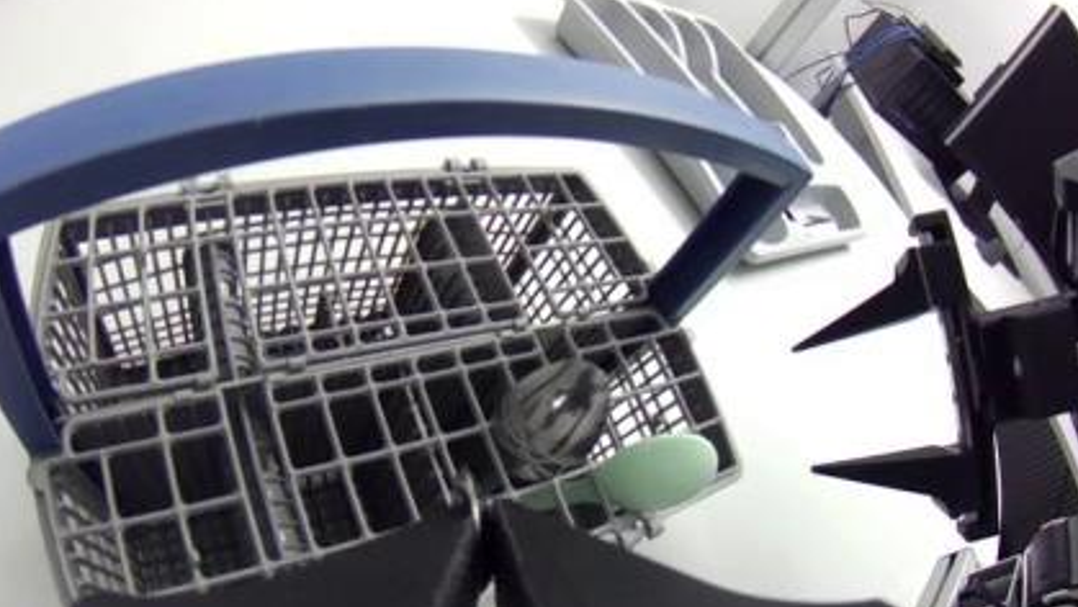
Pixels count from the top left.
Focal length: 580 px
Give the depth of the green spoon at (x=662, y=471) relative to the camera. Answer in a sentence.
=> The distance between the lens and the green spoon at (x=662, y=471) is 16.4 centimeters.
